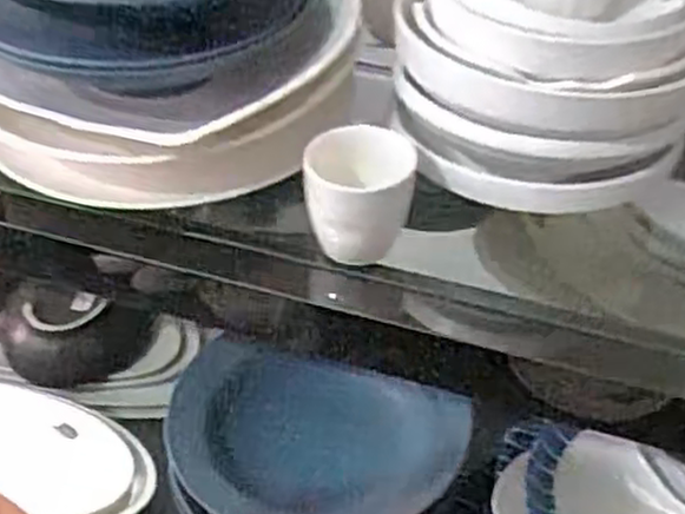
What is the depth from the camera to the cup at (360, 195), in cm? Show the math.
Edge pixels: (360, 124), (360, 266)
Actual span across the line of sight: about 9.0 cm
Span in the image = 266 - 124 = 142 px
Focal length: about 880 px
Depth = focal length * actual span / span in the image = 880 * 9.0 / 142 = 55.8 cm
